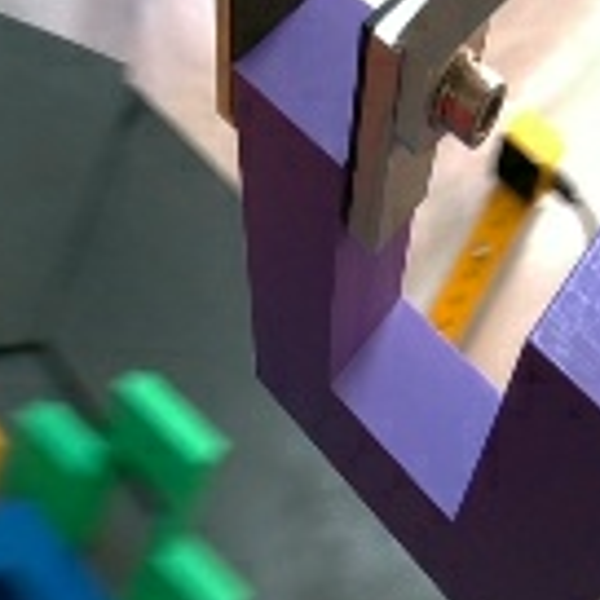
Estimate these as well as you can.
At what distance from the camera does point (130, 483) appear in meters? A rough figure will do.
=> 0.52 metres
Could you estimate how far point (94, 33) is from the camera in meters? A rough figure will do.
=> 0.79 metres
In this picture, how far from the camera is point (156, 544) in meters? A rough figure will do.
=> 0.41 metres
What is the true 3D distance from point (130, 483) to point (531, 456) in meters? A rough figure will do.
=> 0.43 metres
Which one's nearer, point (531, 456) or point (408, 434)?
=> point (531, 456)
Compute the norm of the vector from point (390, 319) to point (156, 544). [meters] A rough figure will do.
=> 0.27 metres
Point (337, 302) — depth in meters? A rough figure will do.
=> 0.16 metres
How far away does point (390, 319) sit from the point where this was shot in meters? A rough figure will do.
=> 0.19 metres
